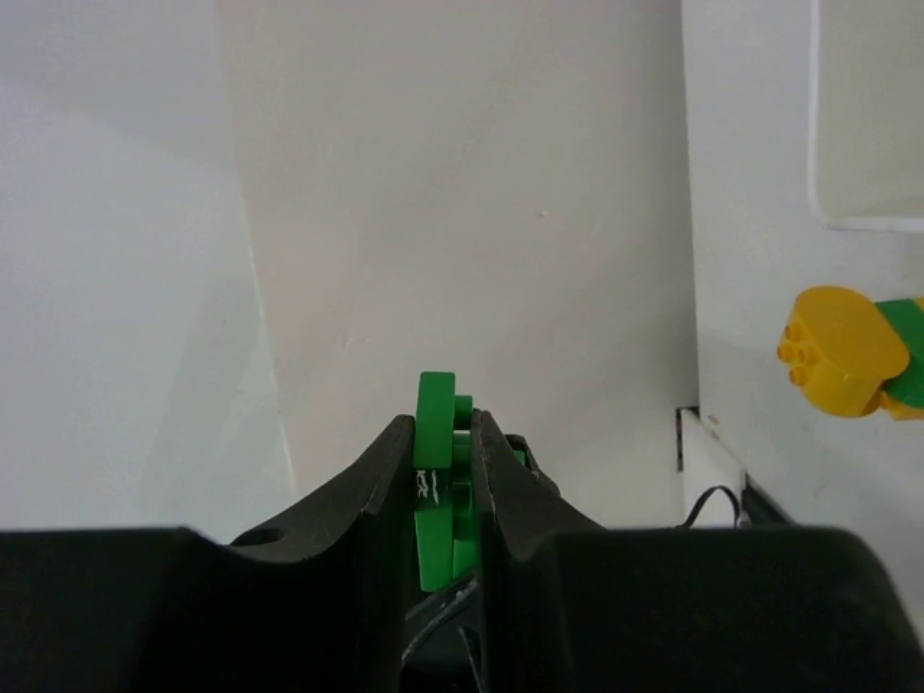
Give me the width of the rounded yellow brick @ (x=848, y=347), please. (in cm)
5.4 centimeters.
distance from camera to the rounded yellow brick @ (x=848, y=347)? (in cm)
26.6 centimeters.
